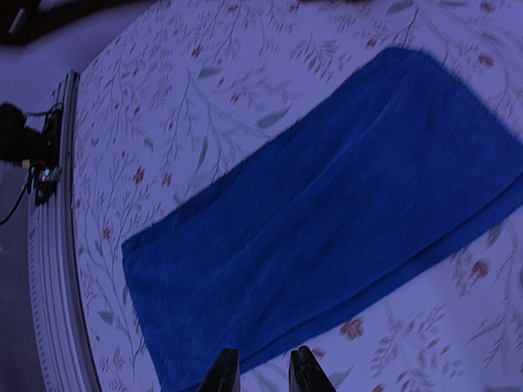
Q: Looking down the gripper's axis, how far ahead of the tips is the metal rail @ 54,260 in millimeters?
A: 225
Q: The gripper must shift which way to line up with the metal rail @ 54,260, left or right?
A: left
